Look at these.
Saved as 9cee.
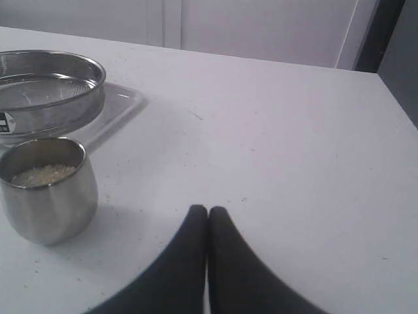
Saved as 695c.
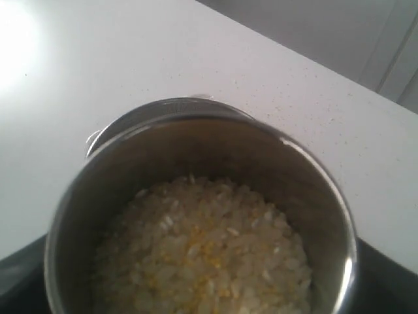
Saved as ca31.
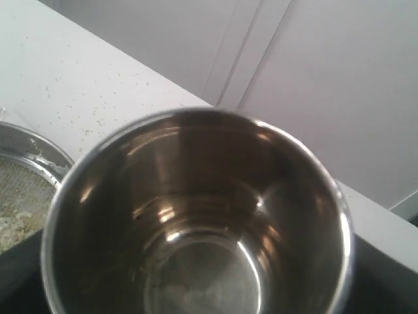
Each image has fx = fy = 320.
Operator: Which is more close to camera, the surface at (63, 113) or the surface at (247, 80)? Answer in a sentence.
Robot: Checking the surface at (63, 113) against the surface at (247, 80), the one with less depth is the surface at (63, 113).
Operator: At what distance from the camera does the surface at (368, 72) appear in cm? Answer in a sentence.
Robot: The estimated depth of the surface at (368, 72) from the camera is 77.2 cm.
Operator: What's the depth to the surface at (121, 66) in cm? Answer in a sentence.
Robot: Seen from the camera, the surface at (121, 66) lies at a depth of 52.1 cm.
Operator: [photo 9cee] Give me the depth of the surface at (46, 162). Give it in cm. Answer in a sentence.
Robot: From the lens, the surface at (46, 162) is about 31.3 cm away.
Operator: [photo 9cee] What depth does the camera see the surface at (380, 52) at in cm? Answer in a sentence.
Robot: The estimated depth of the surface at (380, 52) from the camera is 99.0 cm.
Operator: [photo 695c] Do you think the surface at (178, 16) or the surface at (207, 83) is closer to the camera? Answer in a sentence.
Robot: Measured from the camera, the closer of the surface at (178, 16) and the surface at (207, 83) is the surface at (207, 83).
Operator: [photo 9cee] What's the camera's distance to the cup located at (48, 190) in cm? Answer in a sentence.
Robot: The cup located at (48, 190) sits 26.6 cm from the camera.
